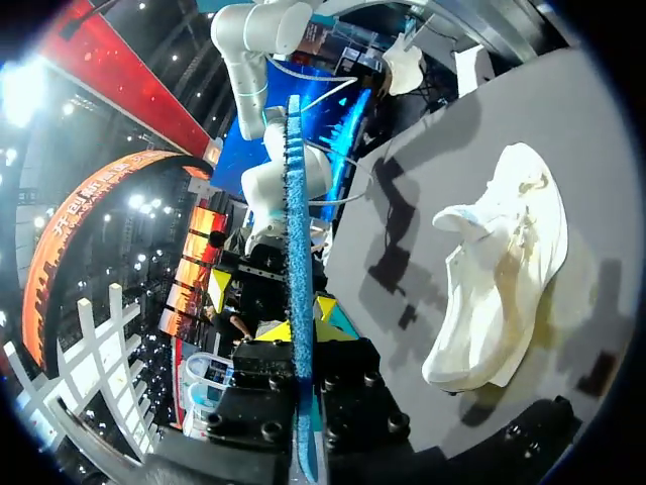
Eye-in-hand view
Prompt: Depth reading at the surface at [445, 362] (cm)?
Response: The surface at [445, 362] appears at a camera distance of 14.4 cm.

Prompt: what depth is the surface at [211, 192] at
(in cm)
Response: Relative to the camera, the surface at [211, 192] sits at a depth of 602.6 cm.

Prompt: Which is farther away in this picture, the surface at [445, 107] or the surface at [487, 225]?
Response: Between the surface at [445, 107] and the surface at [487, 225], the more distant from the lens is the surface at [445, 107].

